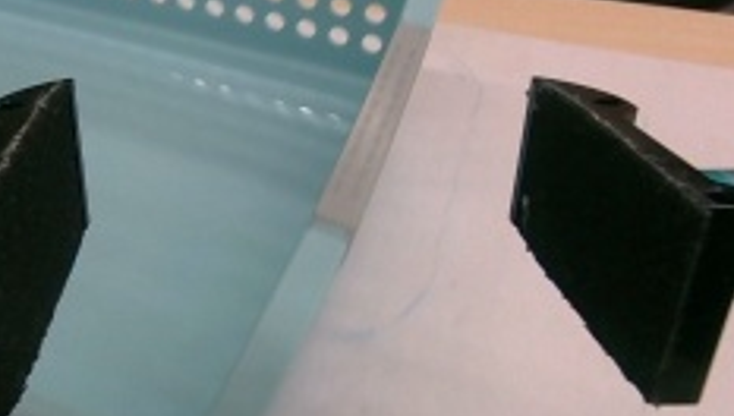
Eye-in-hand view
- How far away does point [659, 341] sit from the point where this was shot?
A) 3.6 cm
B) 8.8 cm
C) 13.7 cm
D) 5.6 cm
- B)
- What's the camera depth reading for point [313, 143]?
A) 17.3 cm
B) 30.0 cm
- B)
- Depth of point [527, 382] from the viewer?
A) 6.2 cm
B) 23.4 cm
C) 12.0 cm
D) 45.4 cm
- B)
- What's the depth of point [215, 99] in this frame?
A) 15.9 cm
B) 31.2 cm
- B)
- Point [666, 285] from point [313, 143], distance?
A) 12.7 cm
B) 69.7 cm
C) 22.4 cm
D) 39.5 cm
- C)
